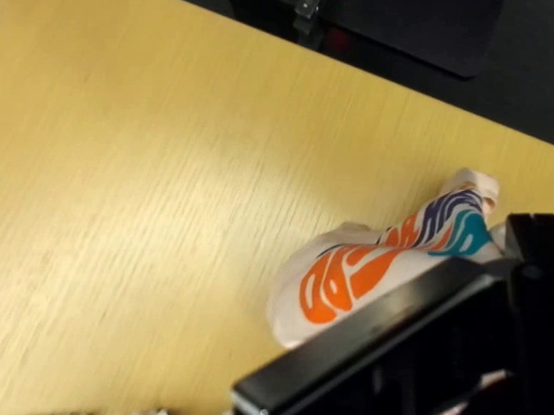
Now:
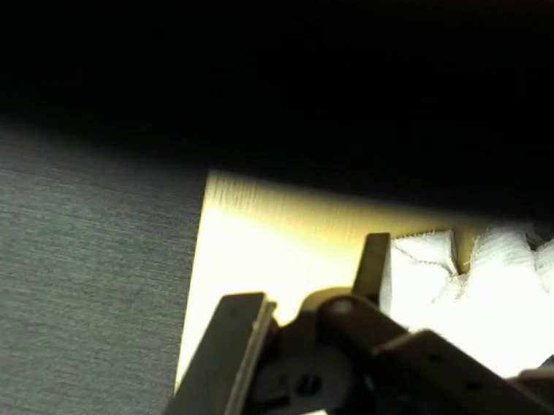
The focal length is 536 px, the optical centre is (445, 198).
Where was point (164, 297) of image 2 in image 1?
out of view
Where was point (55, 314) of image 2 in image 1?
out of view
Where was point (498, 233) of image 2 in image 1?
out of view
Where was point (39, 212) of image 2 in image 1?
out of view
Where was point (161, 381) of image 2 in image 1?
out of view
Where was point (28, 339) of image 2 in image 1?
out of view
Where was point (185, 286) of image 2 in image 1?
out of view
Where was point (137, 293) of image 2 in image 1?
out of view
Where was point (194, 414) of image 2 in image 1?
on the gripper
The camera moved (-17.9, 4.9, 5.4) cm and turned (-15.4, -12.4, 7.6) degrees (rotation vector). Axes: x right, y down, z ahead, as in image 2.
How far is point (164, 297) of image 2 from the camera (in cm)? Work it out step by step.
In image 1: out of view, so can't triangulate
Estimated depth ~ 131.6 cm
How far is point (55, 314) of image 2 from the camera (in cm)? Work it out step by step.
In image 1: out of view, so can't triangulate
Estimated depth ~ 132.9 cm
